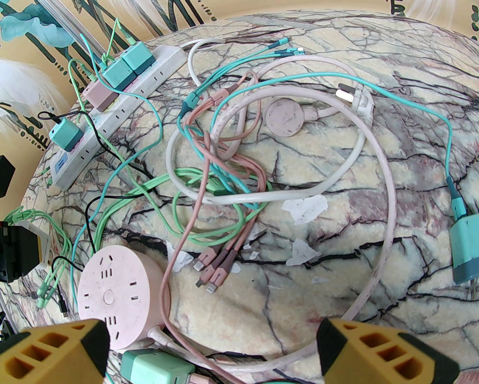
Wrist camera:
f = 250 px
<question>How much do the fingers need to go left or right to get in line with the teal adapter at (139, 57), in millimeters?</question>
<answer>left by 122 millimeters</answer>
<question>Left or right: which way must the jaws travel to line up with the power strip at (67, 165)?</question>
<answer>left</answer>
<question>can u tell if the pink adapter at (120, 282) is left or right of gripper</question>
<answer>left</answer>
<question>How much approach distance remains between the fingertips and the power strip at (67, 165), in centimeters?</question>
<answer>26.3 centimeters</answer>
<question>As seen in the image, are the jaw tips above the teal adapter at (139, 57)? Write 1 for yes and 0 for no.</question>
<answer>0</answer>
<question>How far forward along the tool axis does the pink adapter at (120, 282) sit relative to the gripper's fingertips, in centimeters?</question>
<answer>8.3 centimeters</answer>
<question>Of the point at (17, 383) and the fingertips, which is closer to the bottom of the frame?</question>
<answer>the point at (17, 383)</answer>
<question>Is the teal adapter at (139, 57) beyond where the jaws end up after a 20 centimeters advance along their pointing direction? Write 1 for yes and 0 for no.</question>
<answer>1</answer>
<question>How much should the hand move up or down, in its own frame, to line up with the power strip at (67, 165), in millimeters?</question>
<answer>down by 31 millimeters</answer>
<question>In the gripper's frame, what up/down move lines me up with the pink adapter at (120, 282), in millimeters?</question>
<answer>down by 73 millimeters</answer>
